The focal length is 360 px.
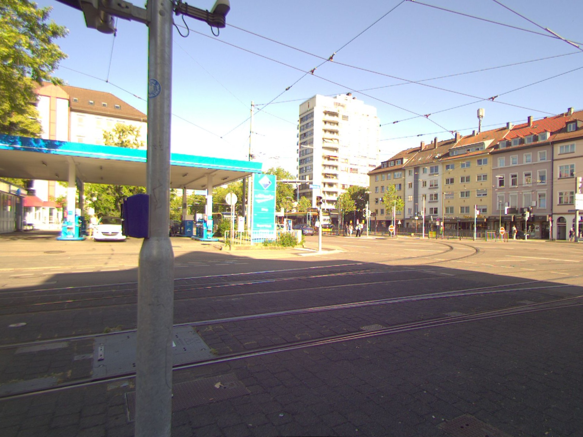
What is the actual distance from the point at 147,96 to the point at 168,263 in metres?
11.6

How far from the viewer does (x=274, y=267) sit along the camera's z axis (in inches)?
423

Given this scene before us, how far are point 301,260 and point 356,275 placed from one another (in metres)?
4.11

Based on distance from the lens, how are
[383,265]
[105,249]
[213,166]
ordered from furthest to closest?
[213,166] → [105,249] → [383,265]

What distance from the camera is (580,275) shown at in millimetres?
9274

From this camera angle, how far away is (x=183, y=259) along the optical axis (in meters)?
13.9

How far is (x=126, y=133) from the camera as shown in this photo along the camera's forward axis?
2079 inches

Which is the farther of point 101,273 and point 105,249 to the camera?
point 105,249

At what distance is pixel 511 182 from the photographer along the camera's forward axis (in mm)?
58305

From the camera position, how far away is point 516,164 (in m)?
57.3

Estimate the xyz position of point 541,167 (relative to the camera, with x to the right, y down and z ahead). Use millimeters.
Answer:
(39191, -7648, 54074)

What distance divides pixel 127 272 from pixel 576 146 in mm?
61456

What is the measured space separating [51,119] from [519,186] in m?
70.2

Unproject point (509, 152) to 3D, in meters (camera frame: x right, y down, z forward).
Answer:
(36.68, -10.75, 58.43)

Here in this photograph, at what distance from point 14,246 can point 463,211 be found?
67.0 metres

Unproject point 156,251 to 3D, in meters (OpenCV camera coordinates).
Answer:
(-5.86, 1.37, 15.96)

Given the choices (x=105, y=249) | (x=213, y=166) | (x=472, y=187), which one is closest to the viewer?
(x=105, y=249)

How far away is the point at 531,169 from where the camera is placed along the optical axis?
55.1m

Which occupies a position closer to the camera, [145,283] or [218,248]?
[145,283]

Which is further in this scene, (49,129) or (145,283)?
(49,129)

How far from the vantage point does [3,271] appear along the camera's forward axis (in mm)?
10516

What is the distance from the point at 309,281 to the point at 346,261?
14.1 feet

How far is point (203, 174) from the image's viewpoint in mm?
27392
